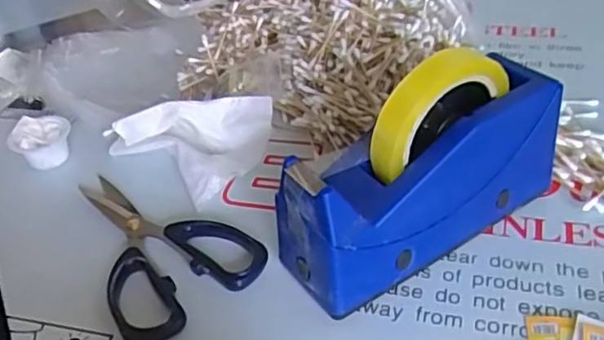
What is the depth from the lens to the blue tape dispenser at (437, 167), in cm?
40.9
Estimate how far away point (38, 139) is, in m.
0.539
